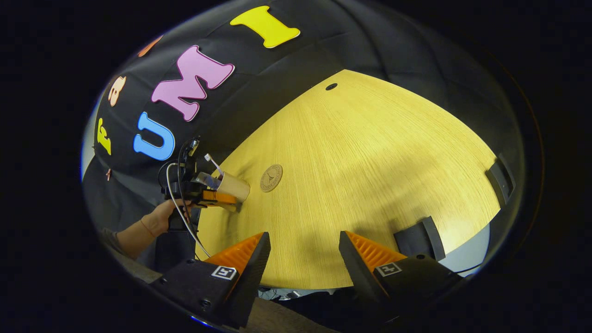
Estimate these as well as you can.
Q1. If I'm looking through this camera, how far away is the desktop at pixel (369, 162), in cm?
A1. 22.8

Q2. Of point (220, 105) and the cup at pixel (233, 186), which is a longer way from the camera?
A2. point (220, 105)

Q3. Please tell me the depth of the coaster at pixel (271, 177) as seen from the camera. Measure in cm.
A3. 40.4

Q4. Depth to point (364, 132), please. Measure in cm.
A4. 27.0

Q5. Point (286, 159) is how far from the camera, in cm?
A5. 40.4

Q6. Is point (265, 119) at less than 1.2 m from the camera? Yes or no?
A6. yes

